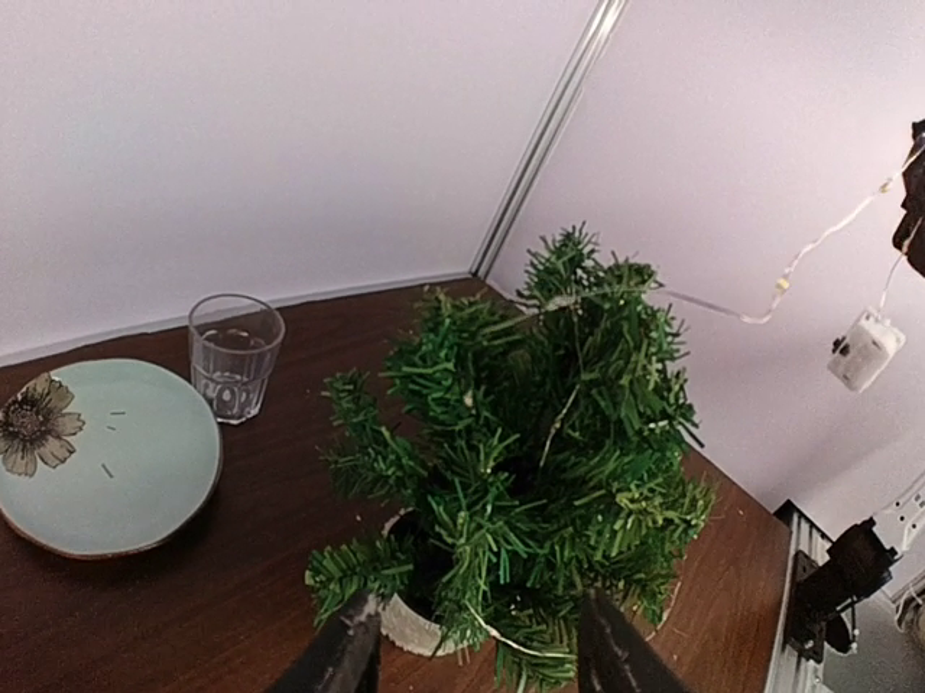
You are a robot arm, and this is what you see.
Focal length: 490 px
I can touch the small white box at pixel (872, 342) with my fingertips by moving 130 mm right, 41 mm up and 55 mm forward.
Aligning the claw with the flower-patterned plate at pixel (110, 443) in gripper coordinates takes 292 mm left and 99 mm down.
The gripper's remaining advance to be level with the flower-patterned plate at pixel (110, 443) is 186 mm.
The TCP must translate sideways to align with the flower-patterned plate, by 292 mm left.
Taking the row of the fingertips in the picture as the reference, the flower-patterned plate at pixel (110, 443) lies above it.
